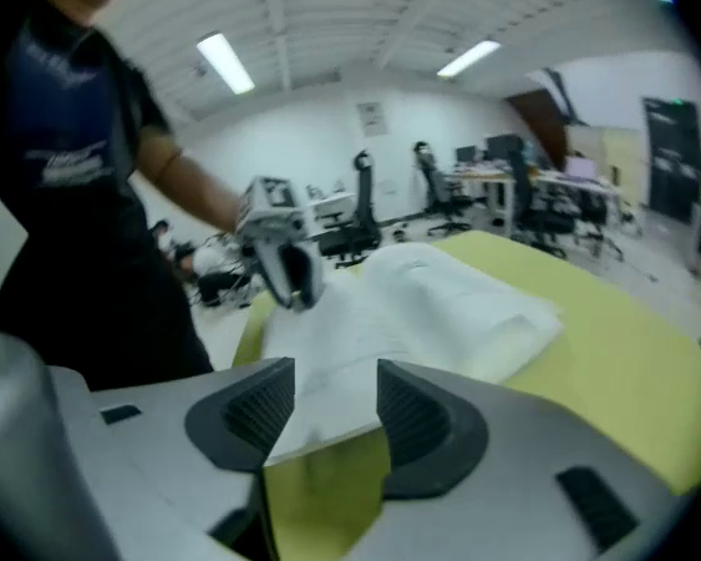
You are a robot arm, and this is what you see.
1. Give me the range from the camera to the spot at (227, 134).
2.22 meters
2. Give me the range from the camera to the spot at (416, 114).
2.58 meters
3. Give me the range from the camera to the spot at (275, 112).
2.25 meters
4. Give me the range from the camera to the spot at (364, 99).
2.36 meters
